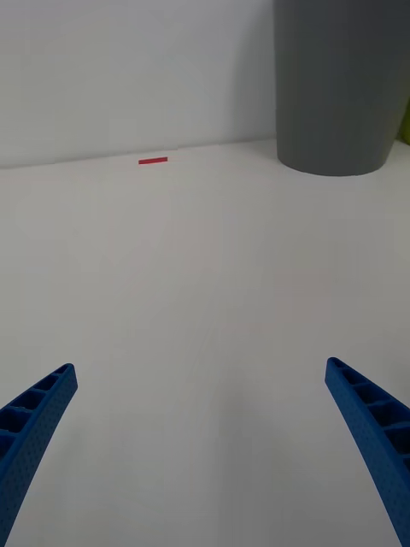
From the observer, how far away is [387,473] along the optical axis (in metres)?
0.089

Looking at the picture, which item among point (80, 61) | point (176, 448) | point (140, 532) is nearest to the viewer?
point (140, 532)

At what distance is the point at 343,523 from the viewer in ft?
0.513

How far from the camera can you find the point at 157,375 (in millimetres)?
226

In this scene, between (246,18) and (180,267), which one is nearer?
(180,267)

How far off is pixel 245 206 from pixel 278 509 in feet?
1.008

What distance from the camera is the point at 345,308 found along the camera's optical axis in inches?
10.28

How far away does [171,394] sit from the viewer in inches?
8.43

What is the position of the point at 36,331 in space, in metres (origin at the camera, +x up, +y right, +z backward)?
(-0.044, -0.132, -0.264)

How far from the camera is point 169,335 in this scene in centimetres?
25.2

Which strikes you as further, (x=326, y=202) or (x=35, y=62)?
(x=35, y=62)

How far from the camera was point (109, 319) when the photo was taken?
26.9 centimetres

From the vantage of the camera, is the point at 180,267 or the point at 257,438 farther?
the point at 180,267

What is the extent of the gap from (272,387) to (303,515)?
0.229 feet

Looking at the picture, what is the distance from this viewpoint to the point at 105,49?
468 millimetres

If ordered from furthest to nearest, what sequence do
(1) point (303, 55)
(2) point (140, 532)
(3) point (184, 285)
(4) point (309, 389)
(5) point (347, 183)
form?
1. (5) point (347, 183)
2. (1) point (303, 55)
3. (3) point (184, 285)
4. (4) point (309, 389)
5. (2) point (140, 532)

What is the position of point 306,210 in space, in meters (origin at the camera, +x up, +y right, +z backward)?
(0.074, 0.117, -0.382)

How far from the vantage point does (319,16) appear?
340 millimetres

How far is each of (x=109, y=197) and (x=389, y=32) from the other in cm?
35.7

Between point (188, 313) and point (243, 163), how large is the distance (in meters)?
0.310

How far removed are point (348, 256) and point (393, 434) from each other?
237 mm

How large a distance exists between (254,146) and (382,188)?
0.224 metres

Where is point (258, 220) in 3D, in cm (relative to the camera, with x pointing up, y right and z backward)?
(6.0, 6.0, -37.1)
